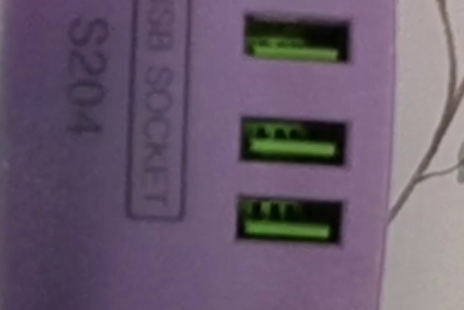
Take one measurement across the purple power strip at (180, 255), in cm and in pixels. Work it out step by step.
Actual size ≈ 4.6 cm
Opposite edges: (1, 254), (383, 257)
Apparent size = √((383 − 1)² + (257 − 254)²) = 382 px
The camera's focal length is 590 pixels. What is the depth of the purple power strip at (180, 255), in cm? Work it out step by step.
Distance from the camera = focal length × actual size ÷ apparent size = 590 × 4.6 ÷ 382 = 7.1 cm
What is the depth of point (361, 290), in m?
0.067
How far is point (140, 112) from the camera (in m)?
0.065
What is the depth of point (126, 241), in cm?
6.8
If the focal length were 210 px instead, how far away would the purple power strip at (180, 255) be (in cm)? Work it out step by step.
Distance from the camera = focal length × actual size ÷ apparent size = 210 × 4.6 ÷ 382 = 2.5 cm
